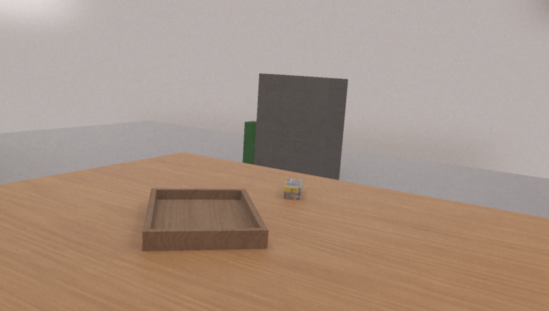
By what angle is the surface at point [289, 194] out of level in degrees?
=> Approx. 90°.
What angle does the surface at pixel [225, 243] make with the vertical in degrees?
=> Approx. 0°.
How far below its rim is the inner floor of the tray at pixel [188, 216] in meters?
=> Approx. 0.012 metres.
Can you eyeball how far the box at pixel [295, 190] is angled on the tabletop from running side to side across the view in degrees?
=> Approx. 83°.
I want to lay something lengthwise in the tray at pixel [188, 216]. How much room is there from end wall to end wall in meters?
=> Approx. 0.137 metres.
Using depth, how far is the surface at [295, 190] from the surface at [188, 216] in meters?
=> Approx. 0.165 metres.
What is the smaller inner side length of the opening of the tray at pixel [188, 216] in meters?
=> Approx. 0.101 metres.
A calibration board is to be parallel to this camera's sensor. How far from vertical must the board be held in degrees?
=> Approx. 10°.
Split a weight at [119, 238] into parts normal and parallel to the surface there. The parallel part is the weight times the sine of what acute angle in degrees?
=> Approx. 0°.
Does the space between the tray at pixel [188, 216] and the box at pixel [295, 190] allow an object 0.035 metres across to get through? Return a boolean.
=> True
